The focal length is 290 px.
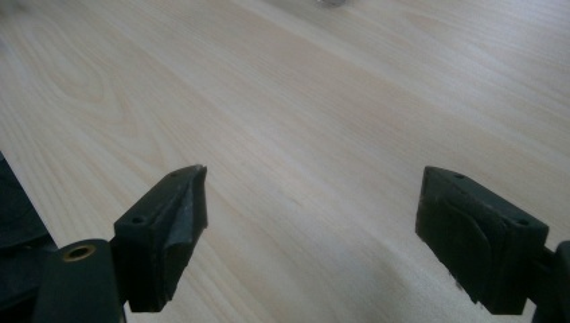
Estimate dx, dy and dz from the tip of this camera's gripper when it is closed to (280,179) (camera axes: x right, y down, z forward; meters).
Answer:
(-0.011, 0.003, 0.039)

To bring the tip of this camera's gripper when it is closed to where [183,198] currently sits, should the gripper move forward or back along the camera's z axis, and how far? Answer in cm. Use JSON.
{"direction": "back", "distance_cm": 3.4}

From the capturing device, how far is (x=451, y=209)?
80mm

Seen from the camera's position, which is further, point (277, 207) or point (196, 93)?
point (196, 93)

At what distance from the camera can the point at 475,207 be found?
0.240 feet

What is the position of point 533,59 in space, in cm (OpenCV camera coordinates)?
(15.2, -6.2, 17.8)

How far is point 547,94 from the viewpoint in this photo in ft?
0.537

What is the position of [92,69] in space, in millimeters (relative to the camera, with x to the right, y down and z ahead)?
(-139, -66, 209)

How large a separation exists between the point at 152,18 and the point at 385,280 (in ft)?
0.816

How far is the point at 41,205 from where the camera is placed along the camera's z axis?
156mm

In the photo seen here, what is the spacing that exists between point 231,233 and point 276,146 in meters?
0.053

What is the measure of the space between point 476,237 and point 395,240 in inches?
2.44

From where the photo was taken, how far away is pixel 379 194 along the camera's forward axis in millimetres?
143

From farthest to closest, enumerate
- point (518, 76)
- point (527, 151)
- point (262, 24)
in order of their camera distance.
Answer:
point (262, 24), point (518, 76), point (527, 151)

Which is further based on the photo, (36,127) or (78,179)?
(36,127)

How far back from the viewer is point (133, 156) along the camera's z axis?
167mm

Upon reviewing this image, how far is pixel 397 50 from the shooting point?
19.2 centimetres

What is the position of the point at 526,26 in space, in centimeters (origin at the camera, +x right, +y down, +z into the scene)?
(16.0, -8.9, 19.3)

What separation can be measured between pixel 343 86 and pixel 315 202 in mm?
78

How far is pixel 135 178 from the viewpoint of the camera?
160 mm

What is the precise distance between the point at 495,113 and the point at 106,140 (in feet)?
0.736

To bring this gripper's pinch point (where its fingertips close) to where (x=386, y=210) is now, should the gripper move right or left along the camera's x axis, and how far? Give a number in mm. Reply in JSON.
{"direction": "right", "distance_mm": 40}

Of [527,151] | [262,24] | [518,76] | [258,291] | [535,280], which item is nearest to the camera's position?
[535,280]

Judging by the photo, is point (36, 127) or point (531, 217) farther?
point (36, 127)

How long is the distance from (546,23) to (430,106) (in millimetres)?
110

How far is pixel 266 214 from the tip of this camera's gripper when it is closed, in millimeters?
40

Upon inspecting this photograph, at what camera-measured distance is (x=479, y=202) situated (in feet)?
0.237
